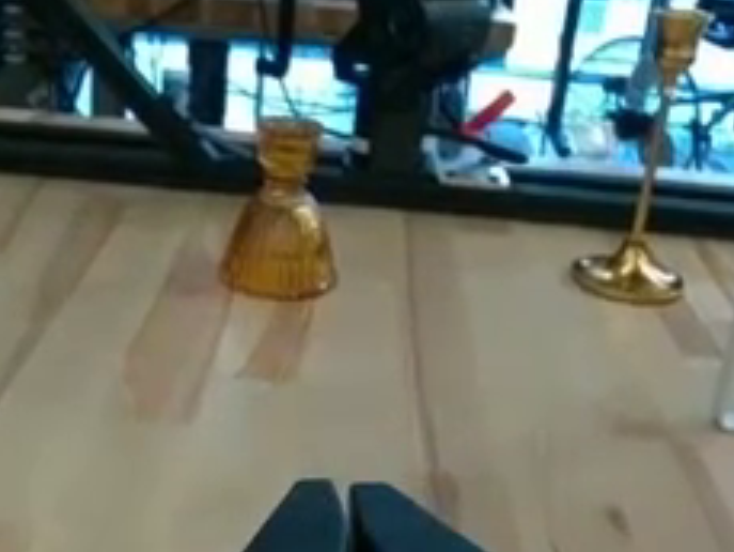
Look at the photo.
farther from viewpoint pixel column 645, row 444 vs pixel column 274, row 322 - pixel column 274, row 322
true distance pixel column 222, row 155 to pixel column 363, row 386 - 311 millimeters
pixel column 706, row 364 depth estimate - 558 millimeters
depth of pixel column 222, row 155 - 752 millimeters
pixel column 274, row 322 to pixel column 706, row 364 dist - 226 millimeters
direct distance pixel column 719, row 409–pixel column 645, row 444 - 47 millimeters
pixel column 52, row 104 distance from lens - 828 millimeters
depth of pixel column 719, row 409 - 493 millimeters
